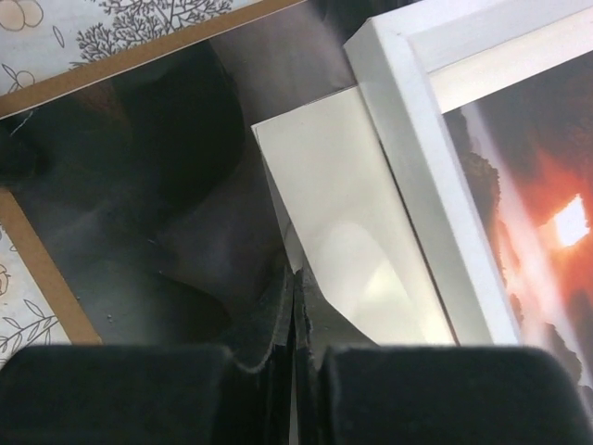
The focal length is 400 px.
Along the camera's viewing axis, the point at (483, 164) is 19.1 centimeters out.
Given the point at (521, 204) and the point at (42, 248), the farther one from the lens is the point at (521, 204).
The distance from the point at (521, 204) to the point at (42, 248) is 21.0 centimeters.
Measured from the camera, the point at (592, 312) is 21.0 centimeters away.
